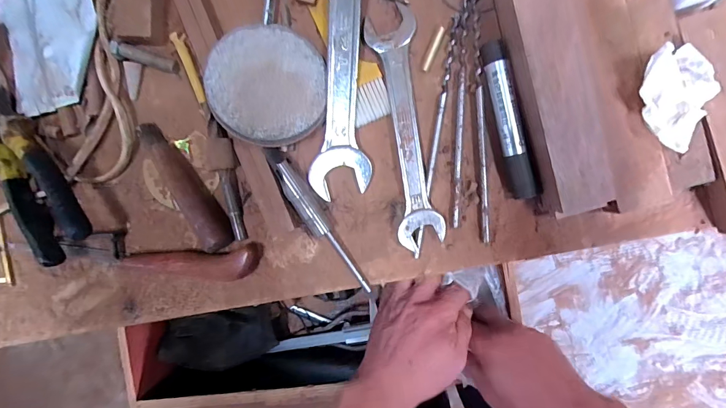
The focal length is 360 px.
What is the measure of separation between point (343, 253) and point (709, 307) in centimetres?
110.5

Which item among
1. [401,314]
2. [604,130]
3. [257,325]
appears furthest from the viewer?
[257,325]

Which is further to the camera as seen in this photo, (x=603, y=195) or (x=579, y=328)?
(x=579, y=328)

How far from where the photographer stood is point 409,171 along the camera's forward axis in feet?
0.978

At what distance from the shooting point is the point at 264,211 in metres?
0.316

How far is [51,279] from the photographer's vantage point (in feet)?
1.140

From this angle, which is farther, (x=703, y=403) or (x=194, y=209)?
(x=703, y=403)

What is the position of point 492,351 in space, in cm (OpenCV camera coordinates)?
(11.4, 13.1, 32.2)

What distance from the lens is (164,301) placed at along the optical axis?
1.101 ft

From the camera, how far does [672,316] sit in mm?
933

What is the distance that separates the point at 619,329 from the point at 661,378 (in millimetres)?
163

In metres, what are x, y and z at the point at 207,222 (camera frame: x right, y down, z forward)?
(-0.133, 0.016, 0.311)

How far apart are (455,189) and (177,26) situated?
0.910 ft

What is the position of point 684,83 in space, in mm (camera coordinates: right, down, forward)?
(217, -82, 246)

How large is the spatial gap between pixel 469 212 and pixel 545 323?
2.735 feet

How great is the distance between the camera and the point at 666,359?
0.935 meters

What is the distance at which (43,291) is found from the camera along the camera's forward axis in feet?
1.151

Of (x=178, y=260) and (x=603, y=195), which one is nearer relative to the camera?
(x=603, y=195)

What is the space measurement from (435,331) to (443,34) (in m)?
0.251

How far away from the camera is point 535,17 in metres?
0.253

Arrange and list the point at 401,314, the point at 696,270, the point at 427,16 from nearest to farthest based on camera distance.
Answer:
the point at 427,16
the point at 401,314
the point at 696,270

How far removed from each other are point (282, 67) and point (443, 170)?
0.156 m

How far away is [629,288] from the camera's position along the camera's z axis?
94.2cm
